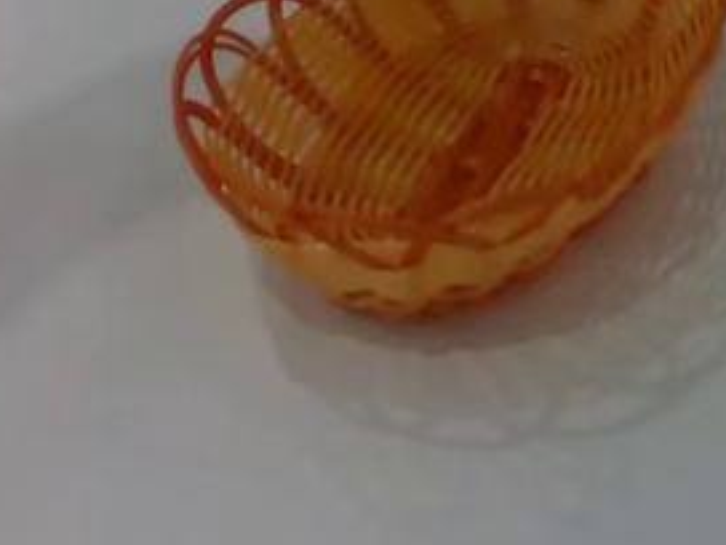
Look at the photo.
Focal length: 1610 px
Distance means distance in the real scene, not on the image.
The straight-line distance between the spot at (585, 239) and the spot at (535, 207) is 4.2 cm.
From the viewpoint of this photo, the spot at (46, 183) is 43.6 cm away.
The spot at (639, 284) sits 37.5 cm from the camera.
